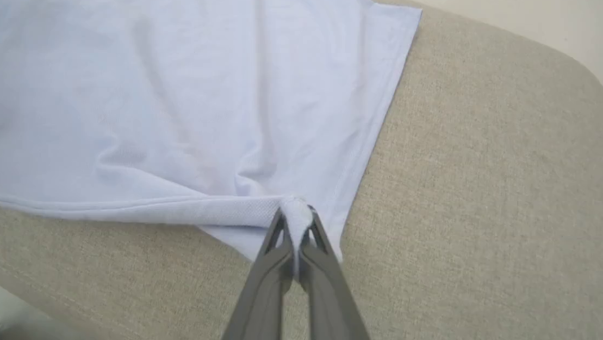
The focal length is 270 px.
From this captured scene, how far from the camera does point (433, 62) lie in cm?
30.1

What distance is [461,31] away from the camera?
1.152ft

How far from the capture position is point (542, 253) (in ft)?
0.664

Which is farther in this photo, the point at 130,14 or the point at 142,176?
the point at 130,14

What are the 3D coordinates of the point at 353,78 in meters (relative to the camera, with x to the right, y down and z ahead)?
(0.050, -0.086, 0.268)

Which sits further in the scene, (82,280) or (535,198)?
(535,198)

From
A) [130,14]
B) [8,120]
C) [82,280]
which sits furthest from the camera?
[130,14]

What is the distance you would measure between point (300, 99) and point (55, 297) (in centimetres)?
24.3

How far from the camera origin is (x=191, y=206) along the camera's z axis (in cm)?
17.8

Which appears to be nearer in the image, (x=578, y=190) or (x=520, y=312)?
(x=520, y=312)

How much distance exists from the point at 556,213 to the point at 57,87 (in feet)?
1.471

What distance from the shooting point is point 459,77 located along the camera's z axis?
29.3 cm

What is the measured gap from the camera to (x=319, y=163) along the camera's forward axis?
0.217 m

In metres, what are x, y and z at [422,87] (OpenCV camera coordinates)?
(0.119, -0.080, 0.275)

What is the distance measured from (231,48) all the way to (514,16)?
1.662 ft

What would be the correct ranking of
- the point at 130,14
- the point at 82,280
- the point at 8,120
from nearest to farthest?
1. the point at 82,280
2. the point at 8,120
3. the point at 130,14

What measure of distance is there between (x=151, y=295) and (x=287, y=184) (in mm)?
124

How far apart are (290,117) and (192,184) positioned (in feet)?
0.320

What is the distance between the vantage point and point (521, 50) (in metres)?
0.350

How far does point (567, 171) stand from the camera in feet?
0.811

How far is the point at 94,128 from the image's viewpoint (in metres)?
0.221

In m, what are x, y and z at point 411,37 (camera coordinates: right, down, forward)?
(0.124, -0.148, 0.320)

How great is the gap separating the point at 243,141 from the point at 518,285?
23.7cm
